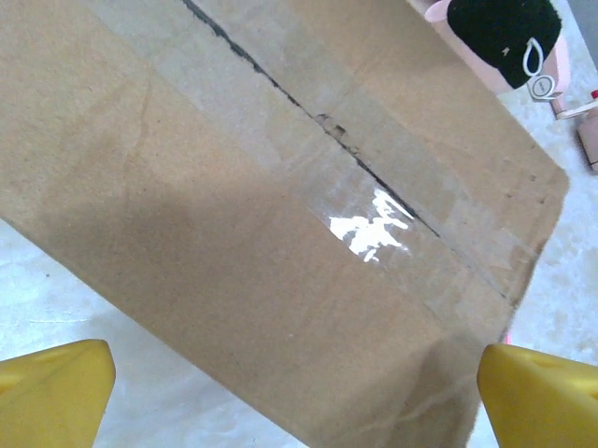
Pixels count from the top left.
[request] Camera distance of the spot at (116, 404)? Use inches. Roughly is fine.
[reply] From where the picture was taken, the spot at (116, 404) is about 8 in away.
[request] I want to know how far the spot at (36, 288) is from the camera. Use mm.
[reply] Along the camera's viewing axis, the spot at (36, 288) is 207 mm out.
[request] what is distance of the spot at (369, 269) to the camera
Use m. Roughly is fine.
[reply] From the viewpoint of this photo, the spot at (369, 269) is 0.10 m away.
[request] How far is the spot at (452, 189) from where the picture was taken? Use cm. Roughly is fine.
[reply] The estimated depth of the spot at (452, 189) from the camera is 12 cm.
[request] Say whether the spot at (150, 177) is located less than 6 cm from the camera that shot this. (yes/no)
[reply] No.
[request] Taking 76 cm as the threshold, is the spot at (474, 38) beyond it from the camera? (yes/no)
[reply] No.
